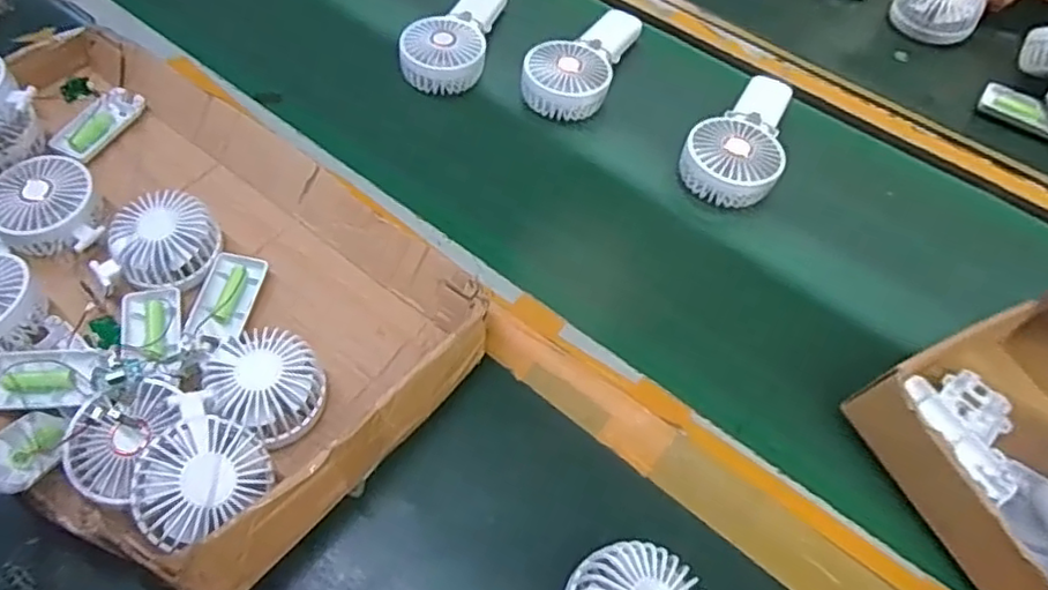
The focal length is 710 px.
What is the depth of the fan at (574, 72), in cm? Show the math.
Endpoints: (611, 9), (551, 120)
True size: about 13.4 cm
Size in pixels = sqrt((611 - 551)^2 + (120 - 9)^2) = 126 px
Distance from the camera = focal length * true size / size in pixels = 710 * 13.4 / 126 = 75.5 cm
